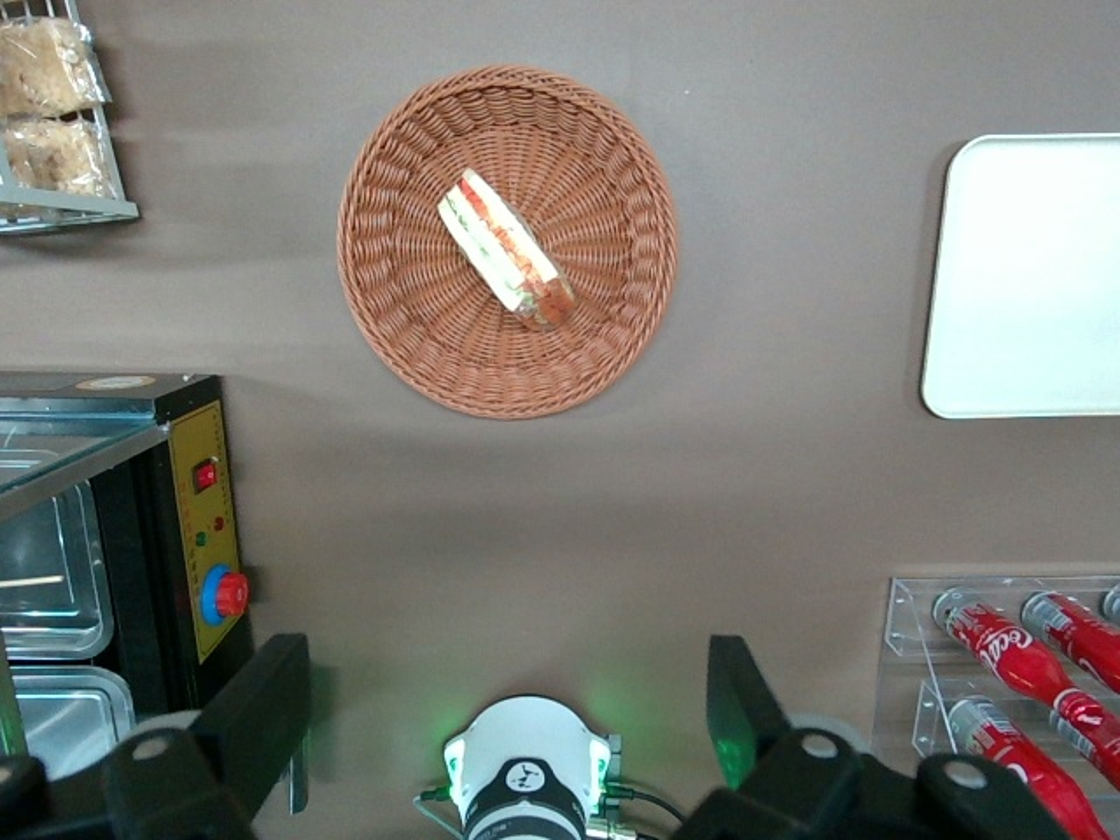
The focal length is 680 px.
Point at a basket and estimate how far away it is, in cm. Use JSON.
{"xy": [550, 144], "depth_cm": 60.1}
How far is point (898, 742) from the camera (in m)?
0.787
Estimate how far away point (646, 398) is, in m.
0.676
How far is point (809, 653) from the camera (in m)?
0.756
